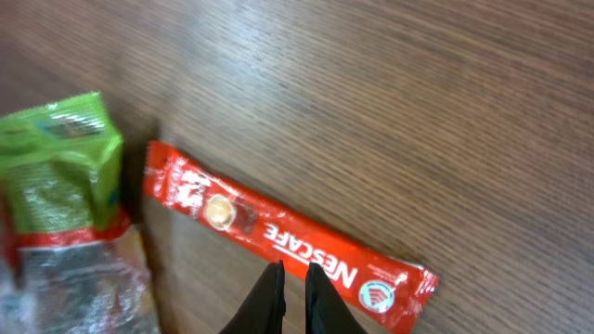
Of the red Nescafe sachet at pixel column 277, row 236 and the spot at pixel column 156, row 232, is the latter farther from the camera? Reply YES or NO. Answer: YES
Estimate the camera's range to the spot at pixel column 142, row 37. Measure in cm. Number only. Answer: 17.4
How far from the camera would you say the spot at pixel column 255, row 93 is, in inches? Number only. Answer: 6.1
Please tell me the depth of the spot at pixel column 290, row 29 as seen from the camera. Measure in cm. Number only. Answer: 14.8
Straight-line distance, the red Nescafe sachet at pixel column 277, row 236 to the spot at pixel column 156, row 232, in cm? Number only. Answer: 8.0
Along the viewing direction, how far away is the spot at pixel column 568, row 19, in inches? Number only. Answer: 4.6
